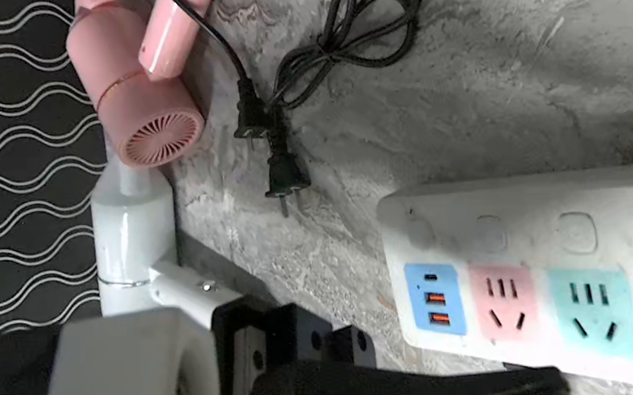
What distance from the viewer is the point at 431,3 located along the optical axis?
26.4 cm

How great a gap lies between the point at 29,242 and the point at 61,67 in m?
0.188

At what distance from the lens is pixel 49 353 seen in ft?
0.447

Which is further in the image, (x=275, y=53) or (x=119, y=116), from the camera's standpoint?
(x=119, y=116)

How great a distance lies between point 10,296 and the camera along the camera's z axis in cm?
69.2

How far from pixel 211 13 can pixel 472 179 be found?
9.96 inches

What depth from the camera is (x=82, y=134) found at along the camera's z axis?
2.269 ft

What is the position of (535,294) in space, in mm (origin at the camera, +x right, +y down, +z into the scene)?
(96, 39, 224)

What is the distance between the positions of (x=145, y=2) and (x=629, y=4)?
417 mm

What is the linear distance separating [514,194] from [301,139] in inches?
7.16

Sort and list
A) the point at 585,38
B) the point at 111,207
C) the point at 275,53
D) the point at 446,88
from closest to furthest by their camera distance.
the point at 585,38
the point at 446,88
the point at 275,53
the point at 111,207

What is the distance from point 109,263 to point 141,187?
0.230ft

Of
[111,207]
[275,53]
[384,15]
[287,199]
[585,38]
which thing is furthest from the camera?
[111,207]

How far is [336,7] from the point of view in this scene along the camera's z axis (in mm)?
279

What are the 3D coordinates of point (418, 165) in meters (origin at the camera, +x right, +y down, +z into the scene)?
(0.058, -0.017, 0.297)

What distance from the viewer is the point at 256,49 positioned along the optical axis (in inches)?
15.27

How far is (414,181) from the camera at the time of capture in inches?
11.91

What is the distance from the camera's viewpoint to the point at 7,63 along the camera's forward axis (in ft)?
2.057

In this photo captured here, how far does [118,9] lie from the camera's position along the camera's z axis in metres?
0.469

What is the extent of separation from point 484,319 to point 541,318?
0.031 meters

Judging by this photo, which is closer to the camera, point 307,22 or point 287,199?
point 307,22

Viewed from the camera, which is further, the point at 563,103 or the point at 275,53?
the point at 275,53

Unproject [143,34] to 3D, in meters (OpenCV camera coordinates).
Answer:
(-0.135, -0.125, 0.461)
